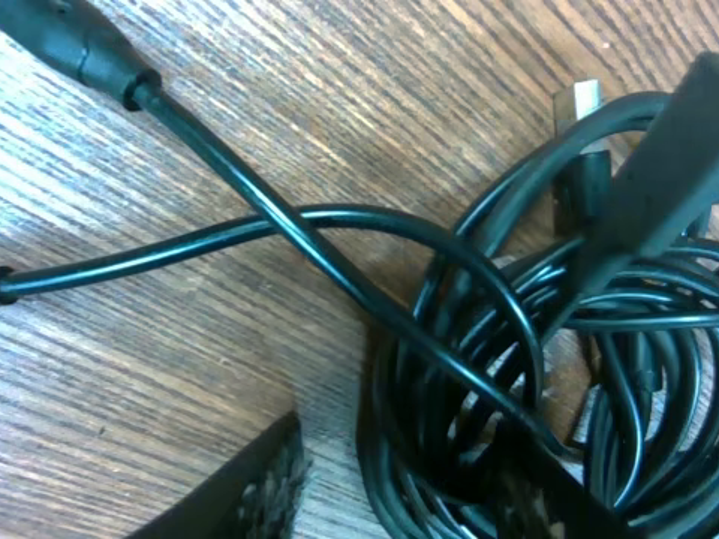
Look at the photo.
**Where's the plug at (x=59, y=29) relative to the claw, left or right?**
left

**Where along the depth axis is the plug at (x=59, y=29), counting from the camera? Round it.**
6 centimeters

